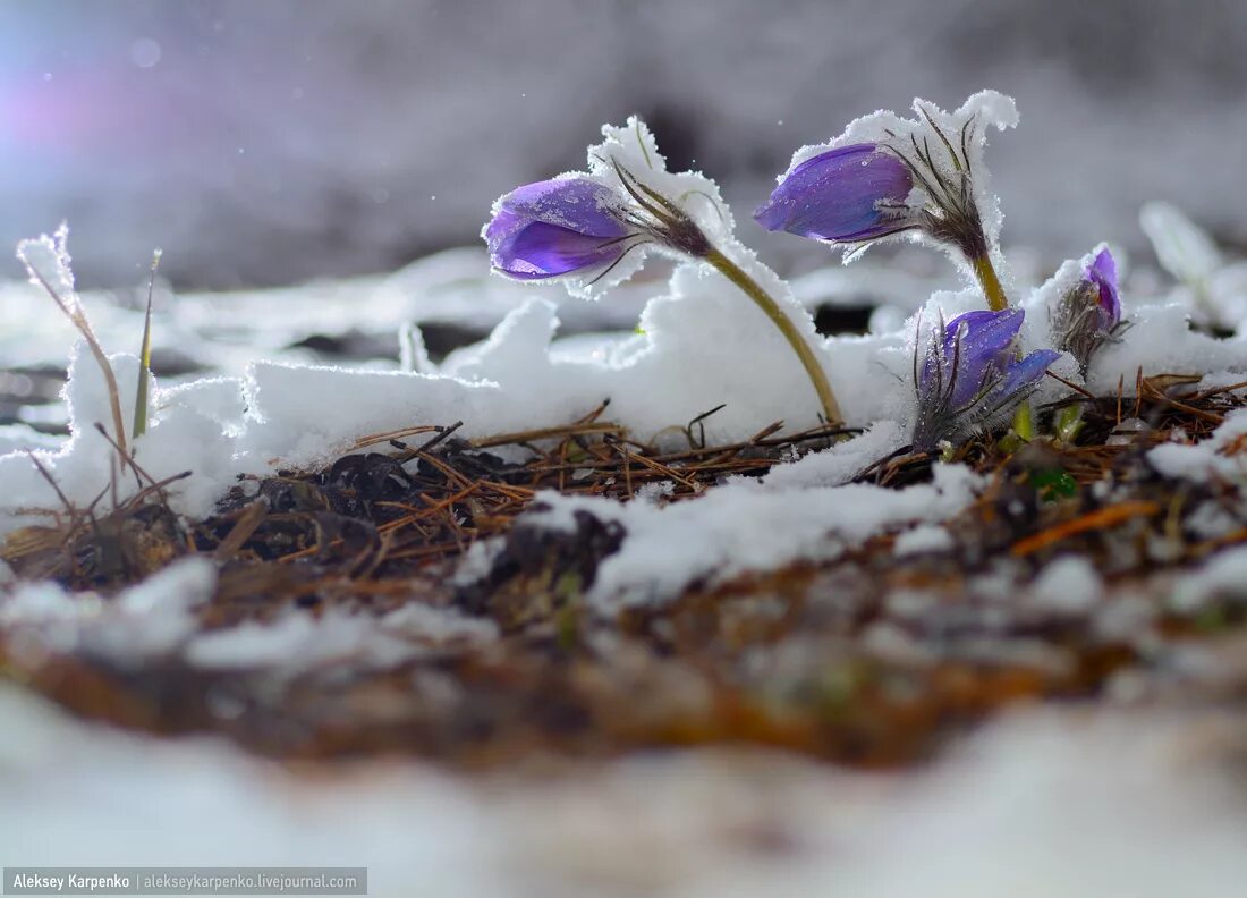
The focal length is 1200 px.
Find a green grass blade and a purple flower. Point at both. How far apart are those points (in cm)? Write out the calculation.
Green grass blade: at (146, 357), depth ≈ 22.9 cm
Purple flower: at (895, 191), depth ≈ 24.0 cm
Offset across the image ≈ 14.9 cm
Depth offset = 24.0 - 22.9 = 1.1 cm
Total distance = √(offset across the image² + depth offset²) = √(14.9² + 1.1²) = 14.9 cm
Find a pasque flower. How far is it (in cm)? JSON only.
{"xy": [621, 226], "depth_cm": 24.6}
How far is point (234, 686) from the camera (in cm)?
15.5
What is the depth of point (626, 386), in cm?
27.0
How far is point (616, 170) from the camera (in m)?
0.243
